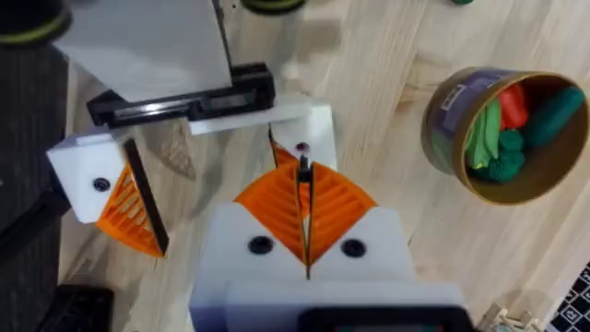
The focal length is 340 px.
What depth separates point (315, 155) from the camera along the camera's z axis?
22.3 cm

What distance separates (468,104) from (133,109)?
297 mm

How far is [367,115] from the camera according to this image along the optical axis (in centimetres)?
40.4

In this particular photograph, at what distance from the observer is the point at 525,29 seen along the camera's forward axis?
0.391m

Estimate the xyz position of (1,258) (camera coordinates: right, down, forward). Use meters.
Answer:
(-0.232, 0.076, 0.262)

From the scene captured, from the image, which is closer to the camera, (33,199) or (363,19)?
(363,19)

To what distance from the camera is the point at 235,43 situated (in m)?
0.357

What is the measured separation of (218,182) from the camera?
411 mm

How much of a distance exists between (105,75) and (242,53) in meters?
0.234

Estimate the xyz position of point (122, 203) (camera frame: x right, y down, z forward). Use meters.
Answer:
(-0.118, 0.028, 0.224)

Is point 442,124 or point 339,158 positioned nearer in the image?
point 442,124

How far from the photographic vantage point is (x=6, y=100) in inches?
45.92

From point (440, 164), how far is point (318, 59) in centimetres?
21.1

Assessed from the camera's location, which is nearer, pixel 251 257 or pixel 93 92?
pixel 251 257

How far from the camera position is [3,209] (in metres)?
1.293

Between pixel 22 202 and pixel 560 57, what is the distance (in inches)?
65.79

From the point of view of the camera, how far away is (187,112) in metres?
0.189
